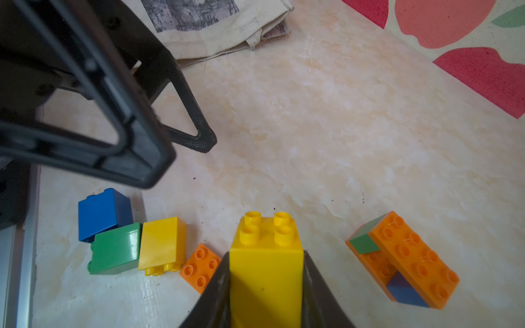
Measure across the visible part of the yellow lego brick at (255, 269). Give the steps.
Actual size ≈ 3.0 cm
Opposite edges: (230, 269), (302, 269)
Size in pixels = 302 − 230 = 72 px
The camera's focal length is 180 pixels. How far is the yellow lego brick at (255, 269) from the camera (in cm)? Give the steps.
Depth = focal length × actual size ÷ size in pixels = 180 × 3.0 ÷ 72 = 7.5 cm
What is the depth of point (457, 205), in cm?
24.2
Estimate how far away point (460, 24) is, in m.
0.374
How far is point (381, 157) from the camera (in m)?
0.272
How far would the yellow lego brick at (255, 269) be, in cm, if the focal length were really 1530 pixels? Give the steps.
Depth = focal length × actual size ÷ size in pixels = 1530 × 3.0 ÷ 72 = 63.8 cm
